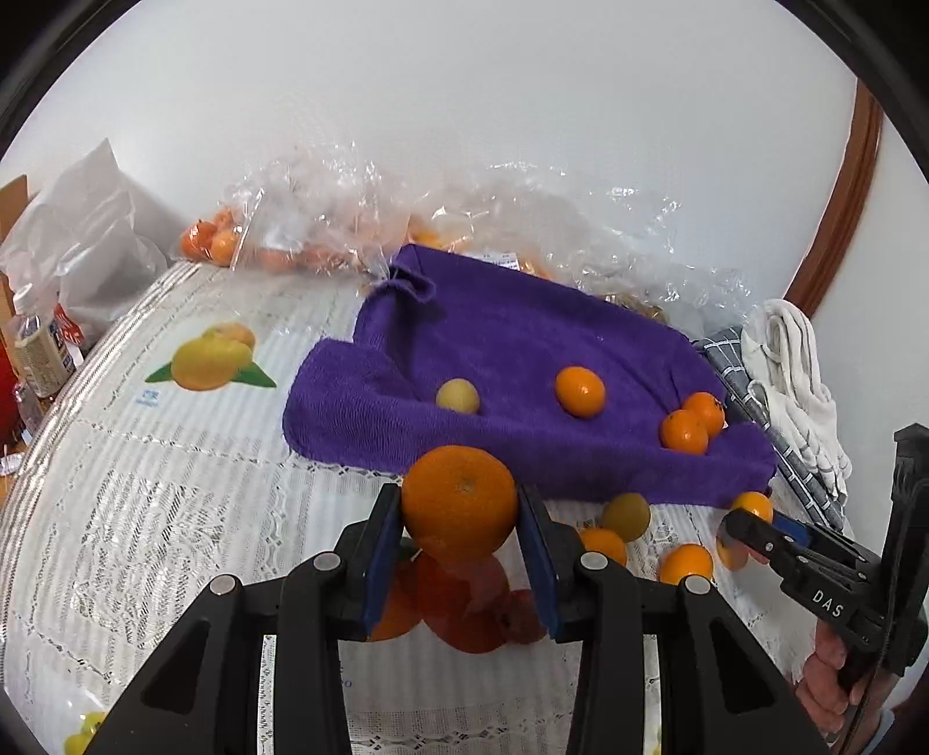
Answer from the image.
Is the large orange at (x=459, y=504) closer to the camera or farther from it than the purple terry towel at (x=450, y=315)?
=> closer
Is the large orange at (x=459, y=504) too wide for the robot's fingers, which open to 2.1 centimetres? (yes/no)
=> yes
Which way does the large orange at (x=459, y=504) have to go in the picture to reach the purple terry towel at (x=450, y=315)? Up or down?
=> up
